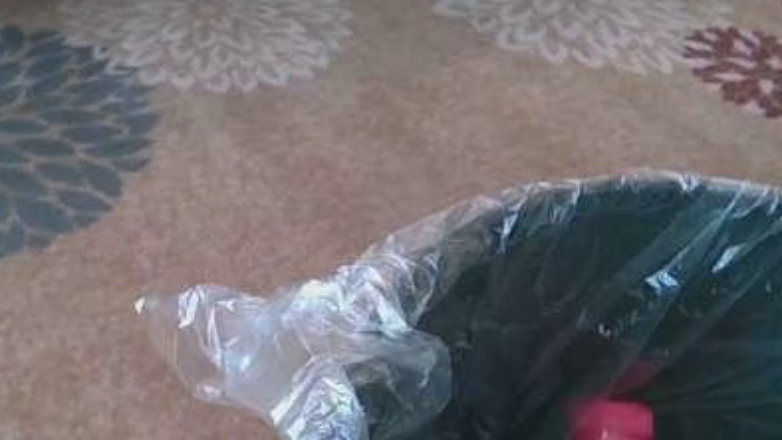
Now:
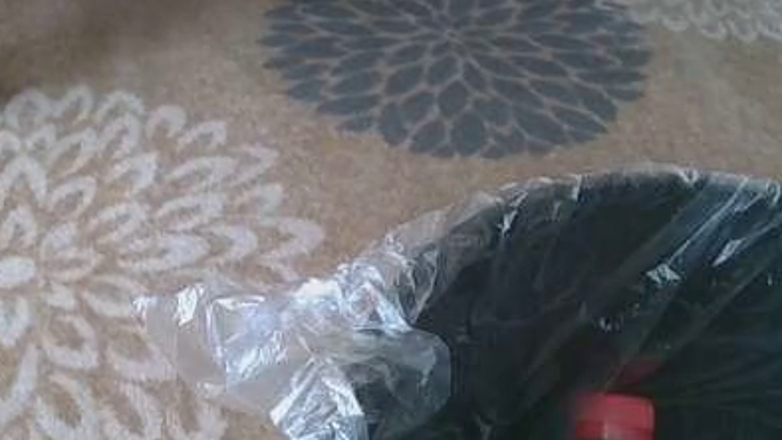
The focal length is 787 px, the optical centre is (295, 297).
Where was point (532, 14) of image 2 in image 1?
[41, 90]
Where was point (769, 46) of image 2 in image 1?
[267, 92]
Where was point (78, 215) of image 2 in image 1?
out of view
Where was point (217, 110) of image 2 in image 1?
out of view
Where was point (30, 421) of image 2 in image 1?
out of view
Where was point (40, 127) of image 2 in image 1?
out of view
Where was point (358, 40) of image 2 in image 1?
out of view
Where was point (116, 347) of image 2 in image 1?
out of view
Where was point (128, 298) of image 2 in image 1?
out of view
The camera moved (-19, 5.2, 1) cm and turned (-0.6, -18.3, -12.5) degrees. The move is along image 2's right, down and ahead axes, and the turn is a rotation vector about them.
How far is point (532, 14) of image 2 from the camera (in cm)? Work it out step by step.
Match in image 1: (41, 90)
Lens distortion: small
Without the rotation = (41, 90) rotated by (0.6, 18.3, 12.5) degrees = (347, 68)
Disparity in x = 347 - 532 = -185 px
Pixels from centre = 347 - 295 = 52 px
Depth = (focal length * move right - pixels from centre * move ahead) / disparity = (787 * (-19) - 52 * 1) / (-185) = (-14953 - 52) / (-185) = -15005 / (-185) = 81.1 cm
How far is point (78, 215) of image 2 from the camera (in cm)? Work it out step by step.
Match in image 1: out of view, so can't triangulate
Estimated depth: about 61.3 cm
